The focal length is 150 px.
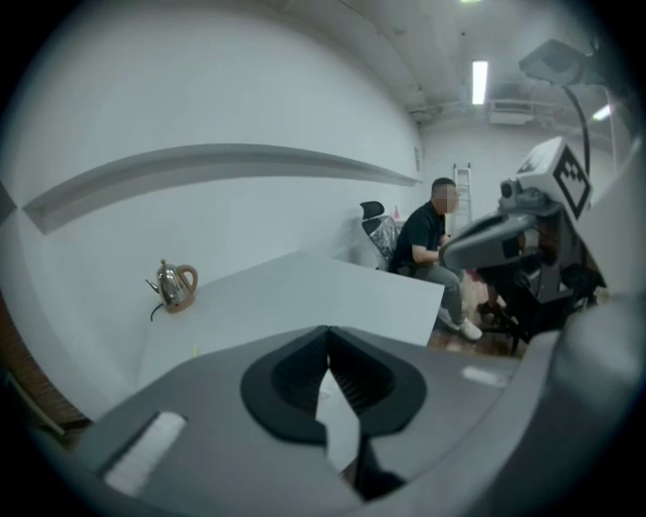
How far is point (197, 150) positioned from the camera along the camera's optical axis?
52.1 centimetres

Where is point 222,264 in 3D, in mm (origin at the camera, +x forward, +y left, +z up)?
(793, 591, -61)

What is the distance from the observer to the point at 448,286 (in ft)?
2.758

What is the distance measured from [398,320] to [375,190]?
184.1 centimetres

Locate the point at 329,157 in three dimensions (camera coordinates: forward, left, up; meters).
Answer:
(1.088, -0.044, 0.766)

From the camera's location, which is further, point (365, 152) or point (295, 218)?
point (365, 152)

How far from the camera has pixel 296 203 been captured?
3.526 ft

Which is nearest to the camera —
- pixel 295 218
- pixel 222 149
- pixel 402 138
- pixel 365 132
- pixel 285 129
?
pixel 222 149

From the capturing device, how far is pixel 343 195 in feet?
4.676

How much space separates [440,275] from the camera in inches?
34.44

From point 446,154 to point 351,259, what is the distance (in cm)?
376.3

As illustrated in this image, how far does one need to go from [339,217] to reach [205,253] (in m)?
1.136

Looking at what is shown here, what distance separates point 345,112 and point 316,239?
1.187 m

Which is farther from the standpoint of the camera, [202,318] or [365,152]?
[365,152]

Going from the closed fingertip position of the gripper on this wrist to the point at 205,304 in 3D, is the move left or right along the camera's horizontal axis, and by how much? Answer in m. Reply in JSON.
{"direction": "left", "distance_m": 0.530}

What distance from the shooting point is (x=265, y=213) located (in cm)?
92.9

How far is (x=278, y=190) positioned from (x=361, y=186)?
104.6 cm

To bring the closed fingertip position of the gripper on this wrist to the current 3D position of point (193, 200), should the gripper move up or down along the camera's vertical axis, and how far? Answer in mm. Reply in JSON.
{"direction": "up", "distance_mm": 327}

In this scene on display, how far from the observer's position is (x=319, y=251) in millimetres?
1337

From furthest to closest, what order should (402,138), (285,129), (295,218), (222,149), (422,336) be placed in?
(402,138), (295,218), (285,129), (222,149), (422,336)

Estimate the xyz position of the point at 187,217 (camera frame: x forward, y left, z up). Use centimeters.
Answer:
(61.5, 69.8, 18.5)

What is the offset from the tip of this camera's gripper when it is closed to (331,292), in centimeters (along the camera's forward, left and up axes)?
(47.2, -2.2, -9.7)

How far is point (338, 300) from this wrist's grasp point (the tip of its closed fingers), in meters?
0.433

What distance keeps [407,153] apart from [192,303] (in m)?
3.325

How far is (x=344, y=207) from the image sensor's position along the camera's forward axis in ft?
4.804

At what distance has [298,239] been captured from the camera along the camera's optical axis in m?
1.150

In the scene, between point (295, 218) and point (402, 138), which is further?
point (402, 138)
